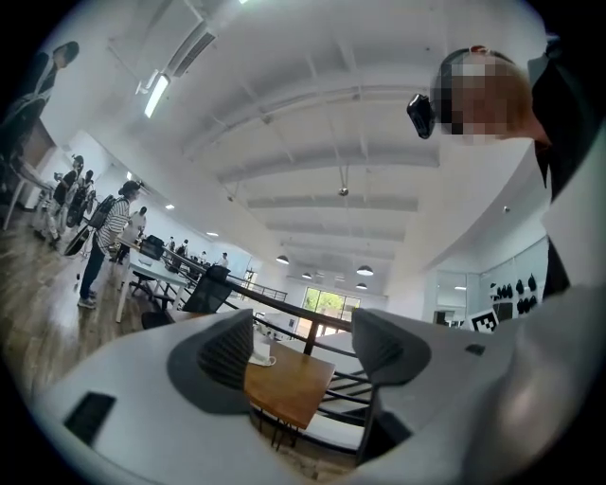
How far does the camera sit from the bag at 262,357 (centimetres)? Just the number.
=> 57.8
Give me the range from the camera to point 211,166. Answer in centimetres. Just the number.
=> 332.4
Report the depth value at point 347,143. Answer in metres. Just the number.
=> 2.202
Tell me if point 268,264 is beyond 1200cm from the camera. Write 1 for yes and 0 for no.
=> 0
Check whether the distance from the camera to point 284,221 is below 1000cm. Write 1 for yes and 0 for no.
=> 1
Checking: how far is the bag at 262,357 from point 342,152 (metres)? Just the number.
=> 3.047
